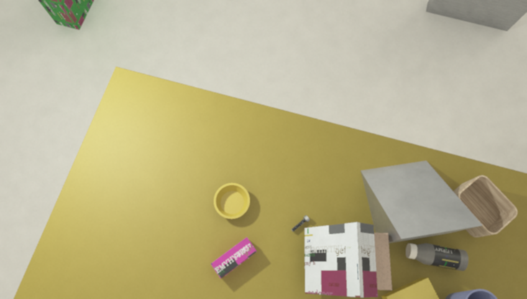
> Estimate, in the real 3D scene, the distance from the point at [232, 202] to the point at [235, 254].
11.6 cm
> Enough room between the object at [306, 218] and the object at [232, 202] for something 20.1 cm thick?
no
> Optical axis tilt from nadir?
18 deg
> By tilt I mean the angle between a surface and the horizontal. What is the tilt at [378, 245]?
0 deg
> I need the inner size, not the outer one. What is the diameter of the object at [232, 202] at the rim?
6.8 cm
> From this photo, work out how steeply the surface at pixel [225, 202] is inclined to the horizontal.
0 deg
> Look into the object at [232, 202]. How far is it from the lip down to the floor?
2.1 cm
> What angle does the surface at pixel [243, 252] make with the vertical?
90 deg
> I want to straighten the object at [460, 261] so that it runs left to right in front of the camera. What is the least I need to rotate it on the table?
10 deg
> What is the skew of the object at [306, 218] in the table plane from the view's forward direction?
46 deg
